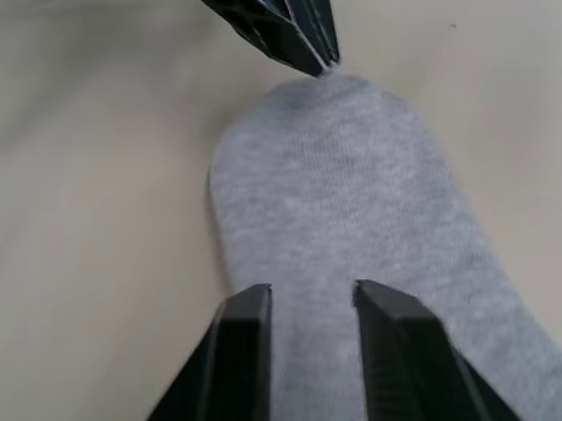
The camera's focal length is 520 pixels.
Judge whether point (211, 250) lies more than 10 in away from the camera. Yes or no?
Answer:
No.
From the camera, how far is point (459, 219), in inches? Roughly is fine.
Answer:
6 in.
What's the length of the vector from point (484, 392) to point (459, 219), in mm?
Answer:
96 mm.
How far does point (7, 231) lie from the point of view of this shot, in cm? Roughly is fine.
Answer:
18 cm.
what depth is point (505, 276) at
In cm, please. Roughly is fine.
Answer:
14 cm.
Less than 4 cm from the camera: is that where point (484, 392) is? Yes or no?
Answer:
No.
